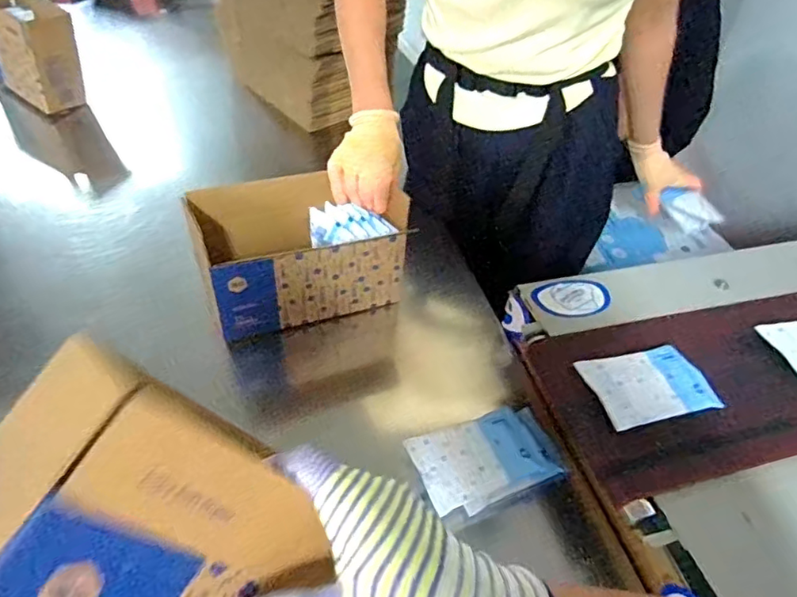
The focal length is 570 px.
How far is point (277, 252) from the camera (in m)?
0.67
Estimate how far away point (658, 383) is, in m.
0.60
